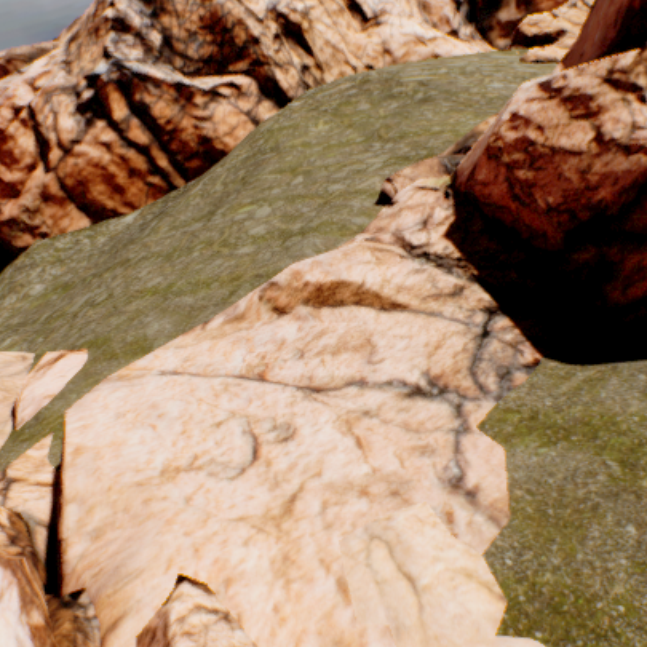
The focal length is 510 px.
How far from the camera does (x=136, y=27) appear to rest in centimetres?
3379

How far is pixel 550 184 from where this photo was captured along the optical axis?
32.2ft

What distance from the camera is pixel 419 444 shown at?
27.6 ft

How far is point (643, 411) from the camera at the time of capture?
7.78 meters

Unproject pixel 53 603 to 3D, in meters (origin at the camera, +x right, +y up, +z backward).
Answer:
(-3.59, -3.70, -6.56)

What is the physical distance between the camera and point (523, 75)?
2809 cm

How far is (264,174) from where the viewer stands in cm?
2405

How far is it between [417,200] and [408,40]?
35.3m

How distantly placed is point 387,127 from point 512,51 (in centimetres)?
1857

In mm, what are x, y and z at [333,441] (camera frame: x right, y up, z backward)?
(125, -1942, -8463)

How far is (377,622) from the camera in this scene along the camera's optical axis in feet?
19.3

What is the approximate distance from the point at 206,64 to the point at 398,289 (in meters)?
30.7

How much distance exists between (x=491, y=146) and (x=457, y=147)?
6.97 metres

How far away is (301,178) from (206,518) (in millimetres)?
17569

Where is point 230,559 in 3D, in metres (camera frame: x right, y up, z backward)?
(-1.18, -2.97, -6.37)

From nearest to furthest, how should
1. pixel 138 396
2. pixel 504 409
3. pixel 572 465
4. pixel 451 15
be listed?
pixel 572 465
pixel 504 409
pixel 138 396
pixel 451 15

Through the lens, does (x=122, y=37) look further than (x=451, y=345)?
Yes

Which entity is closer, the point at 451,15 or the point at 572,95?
the point at 572,95

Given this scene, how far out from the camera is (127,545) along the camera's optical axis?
664 cm

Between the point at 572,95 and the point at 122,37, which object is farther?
the point at 122,37

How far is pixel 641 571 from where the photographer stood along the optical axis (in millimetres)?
5768

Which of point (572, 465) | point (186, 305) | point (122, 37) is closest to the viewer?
point (572, 465)

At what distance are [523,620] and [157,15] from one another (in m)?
39.7
